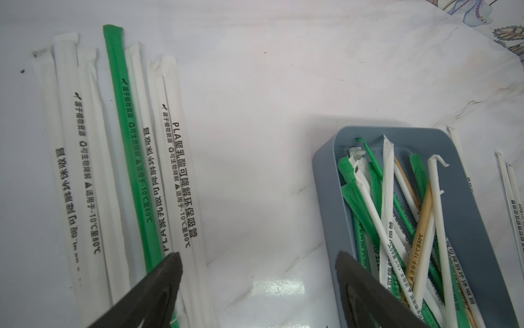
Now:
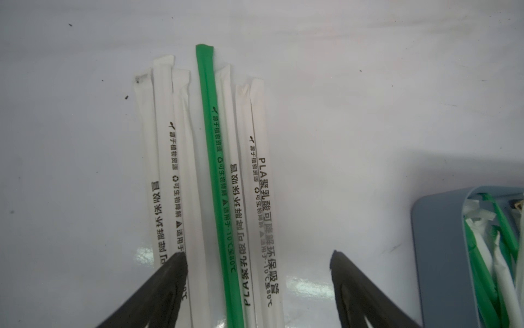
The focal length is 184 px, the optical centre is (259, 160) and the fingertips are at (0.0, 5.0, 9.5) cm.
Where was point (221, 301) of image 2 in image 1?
[138, 249]
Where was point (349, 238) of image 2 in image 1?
[261, 185]
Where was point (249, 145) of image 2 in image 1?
[162, 111]
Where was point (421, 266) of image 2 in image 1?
[321, 201]
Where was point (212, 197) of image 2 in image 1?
[124, 158]
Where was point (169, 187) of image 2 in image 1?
[76, 152]
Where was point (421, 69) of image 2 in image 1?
[314, 52]
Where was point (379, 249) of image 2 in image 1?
[288, 192]
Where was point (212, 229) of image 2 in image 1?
[126, 187]
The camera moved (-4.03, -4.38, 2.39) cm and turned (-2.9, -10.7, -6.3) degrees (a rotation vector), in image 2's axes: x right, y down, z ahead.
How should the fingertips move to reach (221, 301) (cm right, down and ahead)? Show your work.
Same point in image 1: (138, 249)
Lens distortion: small
With the camera's turn undone = (138, 249) rotated by (2.9, 10.7, 6.3) degrees = (177, 219)
Parallax in y = 219 - 301 = -82 px
Pixels from centre = 219 - 160 = 59 px
Depth = (focal length · move down - pixels from centre · move ahead) / parallax = (184 · (-4.38) - 59 · 2.39) / (-82) = (-805.92 - 141.01) / (-82) = -946.93 / (-82) = 11.5 cm
Right of the camera ≈ -2.4 cm
Down from the camera ≈ 8.3 cm
From the fingertips = (right, down, depth) - fingertips = (-2.4, 8.3, 11.5) - (0.0, 5.0, 9.5) = (-2.4, 3.3, 2.0) cm
Between the fingers? no
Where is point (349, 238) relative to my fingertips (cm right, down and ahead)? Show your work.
Same point in image 1: (261, 185)
Lens distortion: small
With the camera's turn undone = (261, 185) rotated by (2.9, 10.7, 6.3) degrees = (293, 178)
Parallax in y = 178 - 238 = -60 px
Pixels from centre = 178 - 160 = 18 px
Depth = (focal length · move down - pixels from centre · move ahead) / parallax = (184 · (-4.38) - 18 · 2.39) / (-60) = (-805.92 - 43.02) / (-60) = -848.94 / (-60) = 14.1 cm
Right of the camera ≈ 6.9 cm
Down from the camera ≈ 5.6 cm
From the fingertips = (right, down, depth) - fingertips = (6.9, 5.6, 14.1) - (0.0, 5.0, 9.5) = (6.9, 0.6, 4.6) cm
Between the fingers? no
